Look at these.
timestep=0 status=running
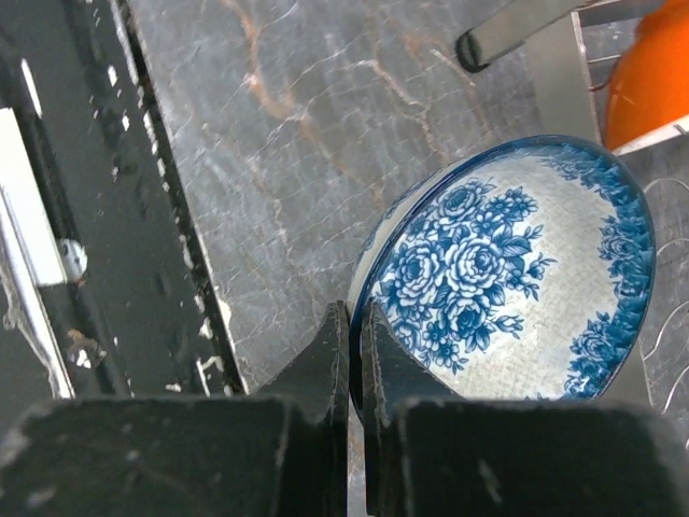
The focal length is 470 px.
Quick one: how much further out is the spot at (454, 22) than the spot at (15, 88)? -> about 76mm
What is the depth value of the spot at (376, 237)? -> about 134mm
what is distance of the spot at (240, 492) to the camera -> about 31mm
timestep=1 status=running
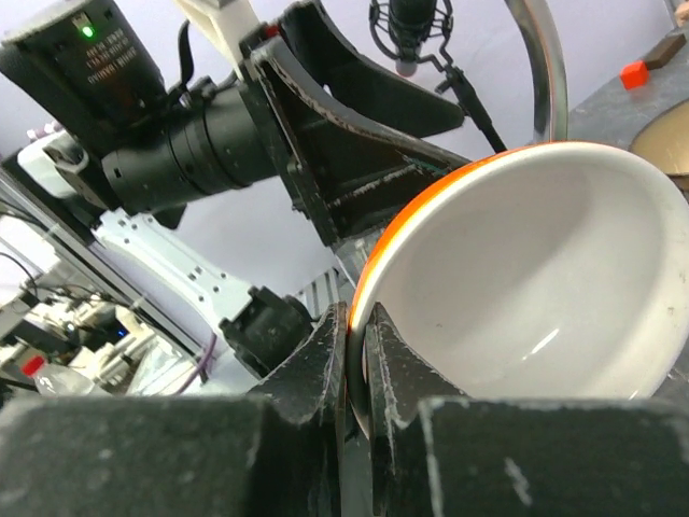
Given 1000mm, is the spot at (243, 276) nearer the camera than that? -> yes
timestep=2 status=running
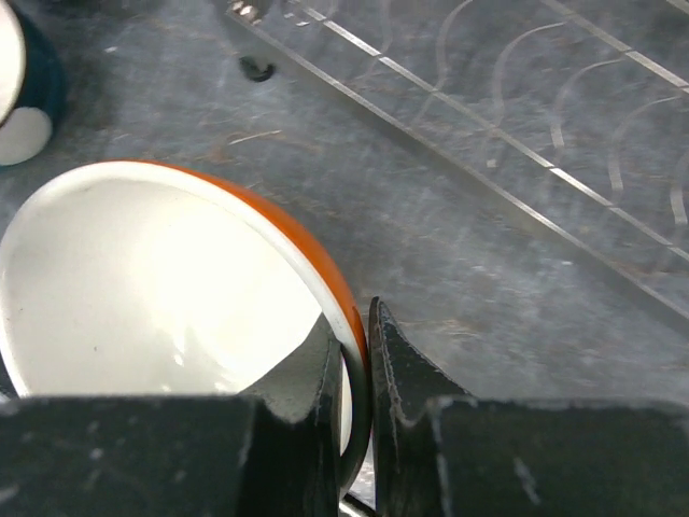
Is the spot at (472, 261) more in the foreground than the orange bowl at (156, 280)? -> no
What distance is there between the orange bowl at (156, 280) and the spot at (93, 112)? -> about 218mm
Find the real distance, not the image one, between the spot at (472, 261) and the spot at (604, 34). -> about 177mm
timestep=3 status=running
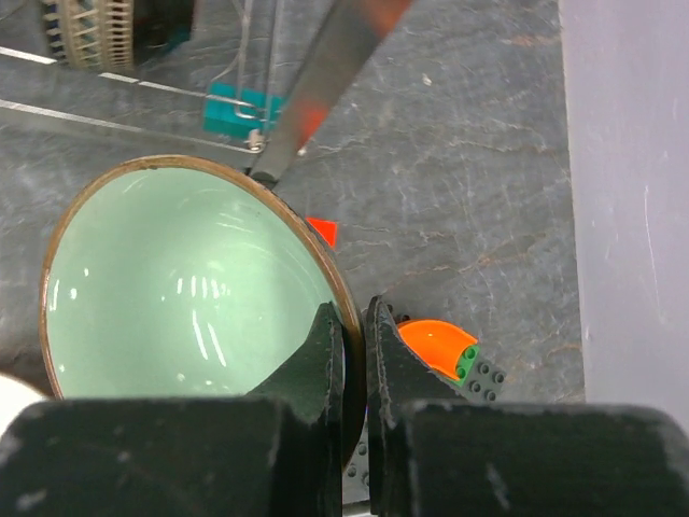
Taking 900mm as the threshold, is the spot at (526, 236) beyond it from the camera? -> no
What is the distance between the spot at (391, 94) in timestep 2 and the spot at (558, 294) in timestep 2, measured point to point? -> about 168mm
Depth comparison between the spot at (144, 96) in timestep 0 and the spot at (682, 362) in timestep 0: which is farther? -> the spot at (682, 362) in timestep 0
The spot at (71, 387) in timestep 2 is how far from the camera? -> about 155mm
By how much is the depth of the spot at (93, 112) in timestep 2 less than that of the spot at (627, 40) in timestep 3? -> 89mm
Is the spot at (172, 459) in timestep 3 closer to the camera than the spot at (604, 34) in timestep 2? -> yes
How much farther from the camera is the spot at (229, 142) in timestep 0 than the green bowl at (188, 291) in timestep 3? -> 45mm
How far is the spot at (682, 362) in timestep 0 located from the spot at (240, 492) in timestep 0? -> about 413mm
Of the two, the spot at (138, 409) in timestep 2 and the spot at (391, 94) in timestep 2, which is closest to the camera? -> the spot at (138, 409) in timestep 2
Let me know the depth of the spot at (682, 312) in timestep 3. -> about 359mm
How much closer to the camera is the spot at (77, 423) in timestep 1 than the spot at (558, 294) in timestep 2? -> 253mm
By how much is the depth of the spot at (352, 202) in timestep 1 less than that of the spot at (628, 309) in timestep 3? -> 161mm
